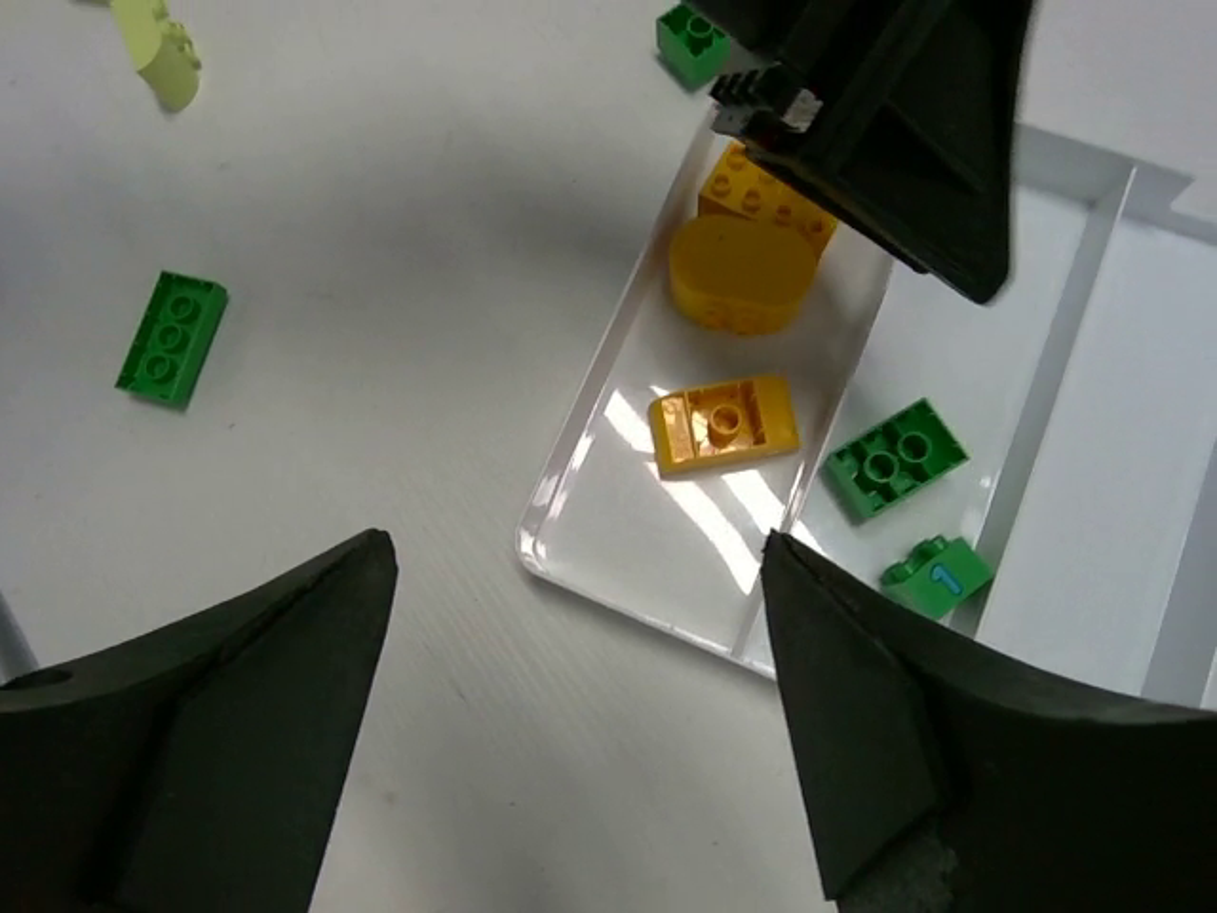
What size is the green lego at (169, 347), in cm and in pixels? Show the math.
True size ≈ 6.4 cm
Edge pixels: (150, 397), (197, 279)
Size in pixels = √((197 - 150)² + (397 - 279)²) = 127 px
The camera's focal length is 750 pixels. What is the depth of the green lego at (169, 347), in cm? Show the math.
Distance from the camera = focal length · true size / size in pixels = 750 · 6.4 / 127 = 37.8 cm
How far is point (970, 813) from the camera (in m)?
0.066
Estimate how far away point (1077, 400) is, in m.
0.330
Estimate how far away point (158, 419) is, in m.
0.364
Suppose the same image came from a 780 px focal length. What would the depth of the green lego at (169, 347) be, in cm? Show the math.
Distance from the camera = focal length · true size / size in pixels = 780 · 6.4 / 127 = 39.3 cm
